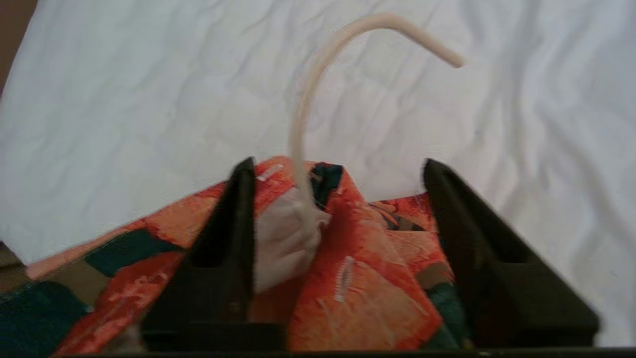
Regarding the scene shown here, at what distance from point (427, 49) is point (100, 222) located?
442mm

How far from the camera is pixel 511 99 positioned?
28.1 cm

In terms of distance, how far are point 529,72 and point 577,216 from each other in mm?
127

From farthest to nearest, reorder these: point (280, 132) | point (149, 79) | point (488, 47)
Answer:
point (149, 79)
point (280, 132)
point (488, 47)

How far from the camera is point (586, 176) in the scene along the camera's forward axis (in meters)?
0.259

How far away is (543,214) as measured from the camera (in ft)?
0.869

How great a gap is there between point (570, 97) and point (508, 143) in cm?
5.9

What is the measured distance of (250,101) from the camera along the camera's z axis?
360 mm

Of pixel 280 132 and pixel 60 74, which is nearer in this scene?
pixel 280 132

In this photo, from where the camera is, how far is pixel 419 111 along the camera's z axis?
0.992ft

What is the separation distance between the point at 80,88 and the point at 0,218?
22.9 centimetres

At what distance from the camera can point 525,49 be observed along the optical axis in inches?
10.92

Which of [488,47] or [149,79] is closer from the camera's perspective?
[488,47]

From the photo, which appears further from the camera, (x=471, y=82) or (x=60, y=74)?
(x=60, y=74)

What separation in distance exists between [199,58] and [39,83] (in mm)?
268

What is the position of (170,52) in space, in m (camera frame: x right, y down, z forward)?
(-0.187, -0.158, 0.398)

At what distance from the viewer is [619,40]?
0.254 m

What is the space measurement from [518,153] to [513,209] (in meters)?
0.049

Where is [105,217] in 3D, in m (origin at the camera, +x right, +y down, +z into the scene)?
(-0.279, 0.050, 0.413)

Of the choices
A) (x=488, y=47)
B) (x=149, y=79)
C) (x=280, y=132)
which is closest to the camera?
(x=488, y=47)

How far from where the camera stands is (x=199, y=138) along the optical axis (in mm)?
379

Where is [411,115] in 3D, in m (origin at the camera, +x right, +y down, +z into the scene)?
(0.086, -0.061, 0.304)

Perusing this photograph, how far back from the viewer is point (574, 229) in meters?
0.256
